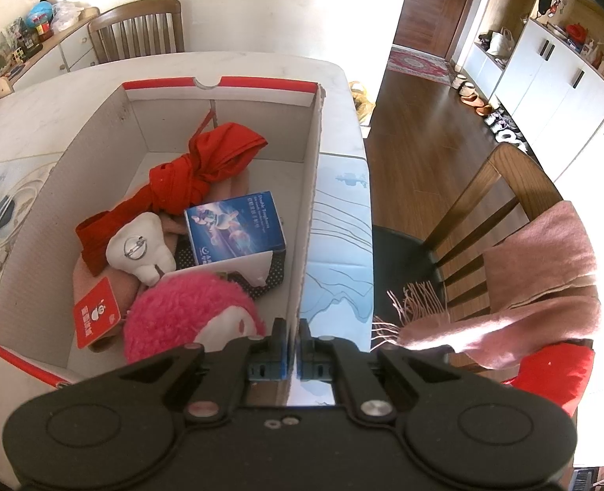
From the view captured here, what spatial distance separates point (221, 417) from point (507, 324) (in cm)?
46.1

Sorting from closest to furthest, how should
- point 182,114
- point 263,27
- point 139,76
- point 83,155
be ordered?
point 83,155, point 182,114, point 139,76, point 263,27

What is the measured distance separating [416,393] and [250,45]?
1329 millimetres

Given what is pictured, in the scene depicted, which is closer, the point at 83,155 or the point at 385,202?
the point at 83,155

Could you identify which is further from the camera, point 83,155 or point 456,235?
point 456,235

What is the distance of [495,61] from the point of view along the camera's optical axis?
1.64 metres

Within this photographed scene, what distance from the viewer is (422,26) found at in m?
2.00

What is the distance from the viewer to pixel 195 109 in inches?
10.52

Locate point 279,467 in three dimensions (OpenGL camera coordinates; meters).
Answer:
(-0.004, -0.038, -0.040)

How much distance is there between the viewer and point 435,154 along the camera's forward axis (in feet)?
4.87

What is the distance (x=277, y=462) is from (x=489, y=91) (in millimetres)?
2691

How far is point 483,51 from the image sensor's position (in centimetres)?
174.1

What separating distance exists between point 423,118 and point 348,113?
1577mm

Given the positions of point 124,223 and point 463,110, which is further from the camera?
point 463,110

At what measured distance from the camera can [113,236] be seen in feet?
0.64

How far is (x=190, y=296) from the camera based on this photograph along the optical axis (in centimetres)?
15.8

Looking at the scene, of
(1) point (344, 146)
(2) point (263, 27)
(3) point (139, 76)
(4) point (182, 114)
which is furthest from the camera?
(2) point (263, 27)

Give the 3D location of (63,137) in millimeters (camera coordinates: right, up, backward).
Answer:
(-390, 186, -343)

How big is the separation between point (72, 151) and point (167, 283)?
0.528ft

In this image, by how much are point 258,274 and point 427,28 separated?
9.811 feet

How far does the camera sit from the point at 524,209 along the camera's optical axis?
40.0 cm

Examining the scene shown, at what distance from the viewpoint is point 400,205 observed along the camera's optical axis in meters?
1.26

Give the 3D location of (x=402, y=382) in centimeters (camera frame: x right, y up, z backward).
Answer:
(2.6, -3.5, -6.7)
